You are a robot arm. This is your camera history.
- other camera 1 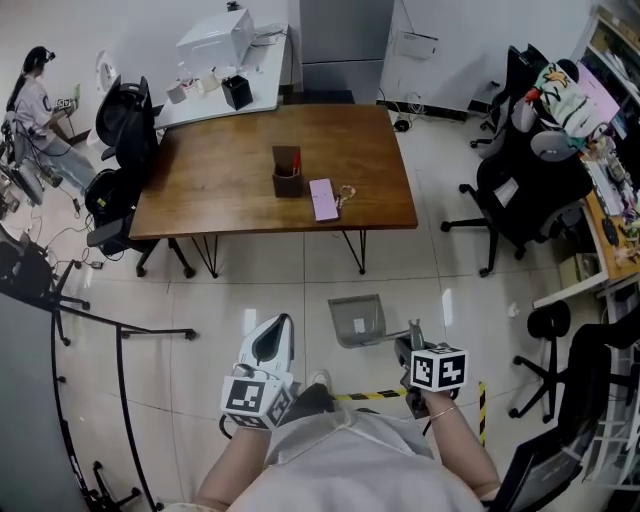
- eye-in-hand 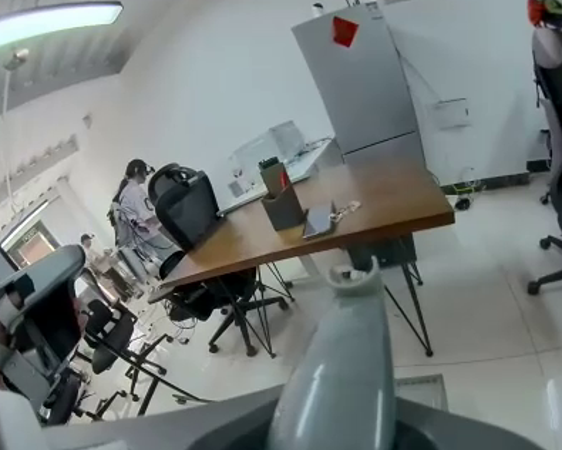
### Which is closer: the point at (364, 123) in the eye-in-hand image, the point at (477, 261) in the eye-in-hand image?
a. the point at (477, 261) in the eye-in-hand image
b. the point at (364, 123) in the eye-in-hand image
a

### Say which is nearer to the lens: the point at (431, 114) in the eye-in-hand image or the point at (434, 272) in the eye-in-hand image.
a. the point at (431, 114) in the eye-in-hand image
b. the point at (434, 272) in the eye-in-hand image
b

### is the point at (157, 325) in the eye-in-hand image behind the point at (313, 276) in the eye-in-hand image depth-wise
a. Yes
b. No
a

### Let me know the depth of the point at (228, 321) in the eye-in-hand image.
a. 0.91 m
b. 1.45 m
b

